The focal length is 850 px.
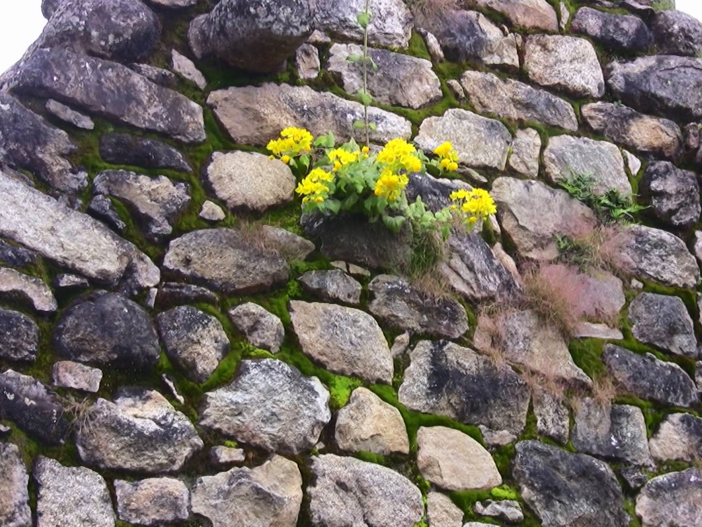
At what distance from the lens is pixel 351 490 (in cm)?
247

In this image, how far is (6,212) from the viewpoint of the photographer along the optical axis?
2448 mm

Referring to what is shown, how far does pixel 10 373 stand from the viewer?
220 cm

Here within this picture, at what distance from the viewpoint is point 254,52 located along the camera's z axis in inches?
119

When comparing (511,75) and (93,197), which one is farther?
(511,75)

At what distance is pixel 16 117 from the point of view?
8.50 feet

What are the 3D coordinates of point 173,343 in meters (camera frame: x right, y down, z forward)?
(-0.51, 0.23, 2.47)

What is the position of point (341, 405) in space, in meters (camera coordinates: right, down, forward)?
(-0.03, 0.44, 2.61)

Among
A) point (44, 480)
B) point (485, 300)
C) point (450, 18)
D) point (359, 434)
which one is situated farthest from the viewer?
point (450, 18)

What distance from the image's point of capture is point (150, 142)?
2808mm

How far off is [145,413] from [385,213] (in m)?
1.08

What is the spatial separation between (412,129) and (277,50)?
2.18 ft

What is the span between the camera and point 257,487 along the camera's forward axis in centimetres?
232

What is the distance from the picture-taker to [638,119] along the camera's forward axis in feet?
12.8

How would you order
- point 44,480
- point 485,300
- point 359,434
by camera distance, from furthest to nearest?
point 485,300 → point 359,434 → point 44,480

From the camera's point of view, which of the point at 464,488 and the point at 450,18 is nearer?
the point at 464,488

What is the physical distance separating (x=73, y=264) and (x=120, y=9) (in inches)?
38.6

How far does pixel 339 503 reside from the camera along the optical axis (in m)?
2.42

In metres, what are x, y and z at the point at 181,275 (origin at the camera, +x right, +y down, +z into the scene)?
(-0.52, 0.04, 2.63)

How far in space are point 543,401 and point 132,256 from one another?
146 cm

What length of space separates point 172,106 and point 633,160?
6.83ft

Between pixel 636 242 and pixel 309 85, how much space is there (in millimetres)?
1512

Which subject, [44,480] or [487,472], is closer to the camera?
[44,480]
